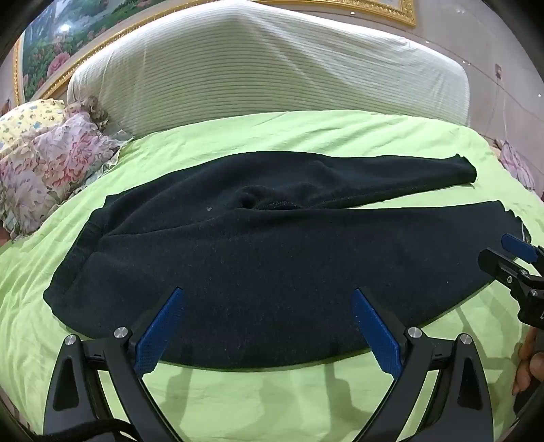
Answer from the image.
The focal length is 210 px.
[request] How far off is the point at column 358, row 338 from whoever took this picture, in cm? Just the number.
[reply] 13.3
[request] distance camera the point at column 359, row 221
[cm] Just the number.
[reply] 19.8
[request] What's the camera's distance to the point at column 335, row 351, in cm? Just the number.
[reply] 13.0
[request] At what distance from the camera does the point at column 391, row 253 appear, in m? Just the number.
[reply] 0.173
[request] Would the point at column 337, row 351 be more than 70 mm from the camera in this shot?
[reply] yep
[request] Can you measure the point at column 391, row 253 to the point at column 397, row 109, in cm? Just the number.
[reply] 64.3
